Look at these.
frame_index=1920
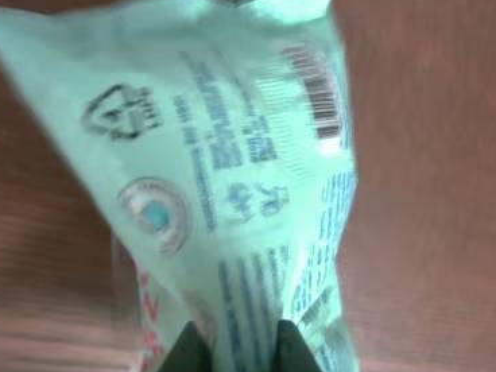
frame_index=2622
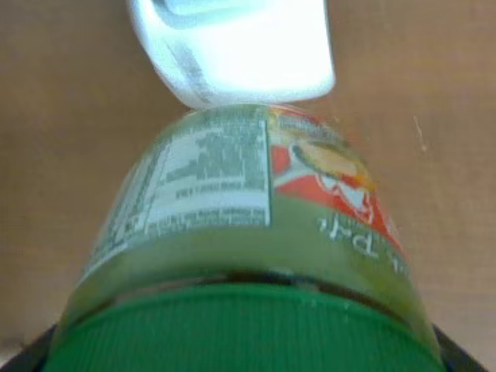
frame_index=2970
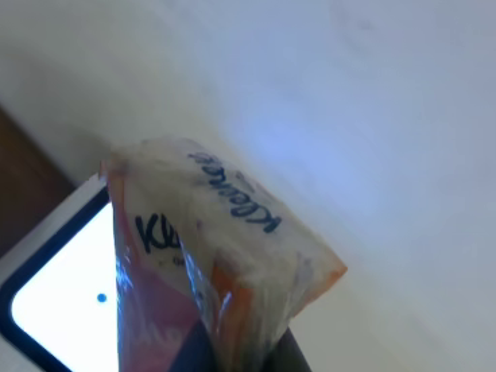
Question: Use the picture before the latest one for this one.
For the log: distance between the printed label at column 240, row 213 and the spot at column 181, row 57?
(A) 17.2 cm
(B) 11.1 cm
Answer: A

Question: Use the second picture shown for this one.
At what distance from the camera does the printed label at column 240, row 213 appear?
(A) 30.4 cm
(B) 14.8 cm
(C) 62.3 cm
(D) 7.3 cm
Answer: D

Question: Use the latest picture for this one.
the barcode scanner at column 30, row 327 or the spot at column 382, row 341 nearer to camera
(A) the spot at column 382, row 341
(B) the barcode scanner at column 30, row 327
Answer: B

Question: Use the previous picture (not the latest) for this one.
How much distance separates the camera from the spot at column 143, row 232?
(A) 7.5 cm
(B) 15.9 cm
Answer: A

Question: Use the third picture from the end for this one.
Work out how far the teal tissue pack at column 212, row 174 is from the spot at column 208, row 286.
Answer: 2.2 cm.

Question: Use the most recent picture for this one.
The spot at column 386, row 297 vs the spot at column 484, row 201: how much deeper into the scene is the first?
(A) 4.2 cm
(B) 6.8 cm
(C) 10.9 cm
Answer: A

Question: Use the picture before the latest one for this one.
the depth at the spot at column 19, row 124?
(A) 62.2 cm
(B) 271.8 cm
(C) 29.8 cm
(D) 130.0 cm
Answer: C

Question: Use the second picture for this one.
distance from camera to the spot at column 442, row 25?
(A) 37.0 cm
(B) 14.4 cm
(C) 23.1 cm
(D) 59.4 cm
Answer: C

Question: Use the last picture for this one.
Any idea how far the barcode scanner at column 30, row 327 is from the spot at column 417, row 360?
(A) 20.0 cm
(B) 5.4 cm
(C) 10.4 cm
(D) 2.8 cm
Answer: A

